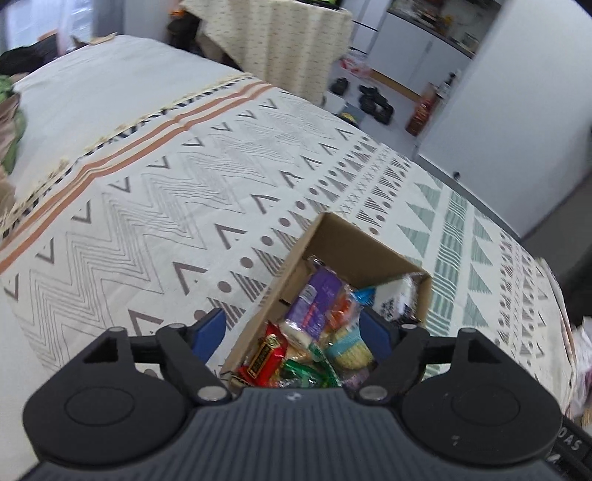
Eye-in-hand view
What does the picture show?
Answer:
A black gripper with blue tips is over an open cardboard box of colorful wrapped packets, which sits on a white patterned cloth in a room.
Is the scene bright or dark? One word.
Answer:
Bright
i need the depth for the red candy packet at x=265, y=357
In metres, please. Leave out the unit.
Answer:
0.227
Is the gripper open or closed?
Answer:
It's open.
